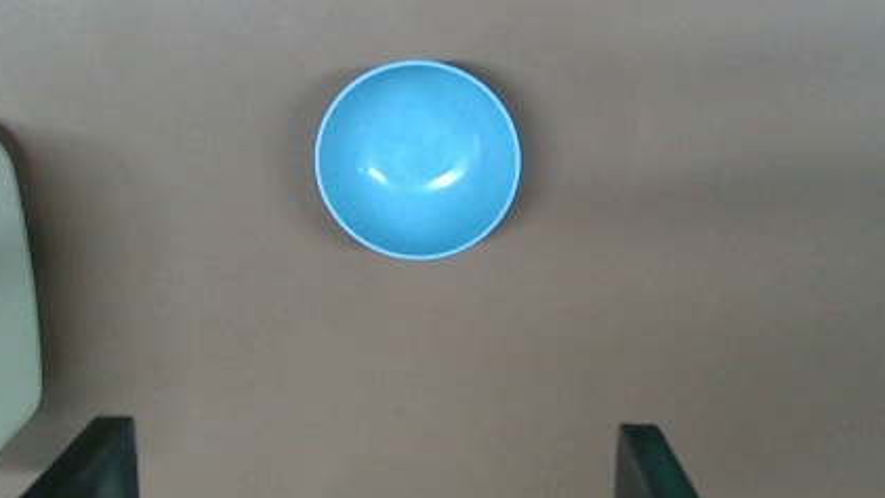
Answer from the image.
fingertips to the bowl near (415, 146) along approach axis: 0.427 m.
